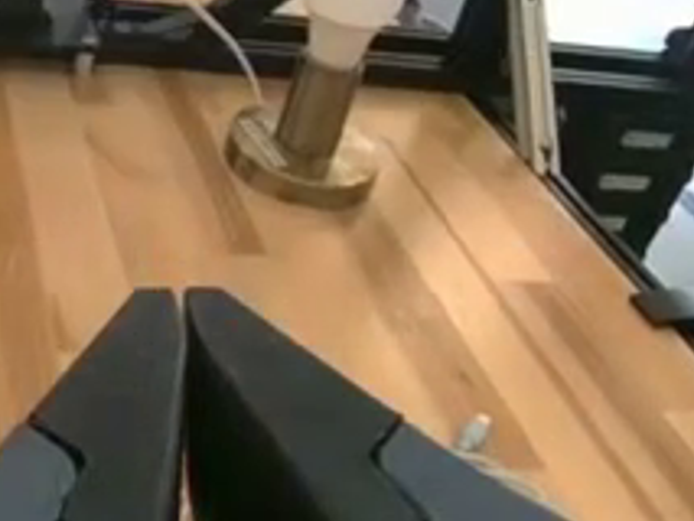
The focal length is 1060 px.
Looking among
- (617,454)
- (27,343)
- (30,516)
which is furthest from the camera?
(617,454)

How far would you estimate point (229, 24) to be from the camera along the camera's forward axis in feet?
2.46

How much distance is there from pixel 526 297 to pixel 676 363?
82mm

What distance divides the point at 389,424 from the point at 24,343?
0.43 metres

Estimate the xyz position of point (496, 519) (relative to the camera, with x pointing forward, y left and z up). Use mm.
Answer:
(67, -8, -15)

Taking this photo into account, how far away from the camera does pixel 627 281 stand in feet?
2.27

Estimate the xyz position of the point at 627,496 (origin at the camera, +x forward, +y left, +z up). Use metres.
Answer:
(0.534, -0.121, -0.105)

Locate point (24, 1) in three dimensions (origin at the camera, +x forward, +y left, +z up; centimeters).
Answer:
(66.9, 21.3, 17.2)

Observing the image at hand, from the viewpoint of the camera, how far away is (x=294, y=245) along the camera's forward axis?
61.5 centimetres

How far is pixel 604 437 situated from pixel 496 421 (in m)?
0.06

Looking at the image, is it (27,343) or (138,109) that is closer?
(27,343)

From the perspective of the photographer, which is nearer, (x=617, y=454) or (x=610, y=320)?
(x=617, y=454)

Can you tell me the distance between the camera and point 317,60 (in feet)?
2.08

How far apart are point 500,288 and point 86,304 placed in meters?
0.25

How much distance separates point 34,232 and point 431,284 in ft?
0.74

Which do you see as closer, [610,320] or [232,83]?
[610,320]

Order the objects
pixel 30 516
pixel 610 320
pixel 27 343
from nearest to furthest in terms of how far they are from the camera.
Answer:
pixel 30 516, pixel 27 343, pixel 610 320

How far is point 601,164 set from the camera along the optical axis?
3.041 feet

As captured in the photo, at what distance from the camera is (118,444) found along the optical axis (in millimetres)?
71

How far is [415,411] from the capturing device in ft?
1.75

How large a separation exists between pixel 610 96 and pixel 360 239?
344 millimetres

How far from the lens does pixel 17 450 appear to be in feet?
0.23

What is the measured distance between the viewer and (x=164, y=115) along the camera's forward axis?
69.0 centimetres
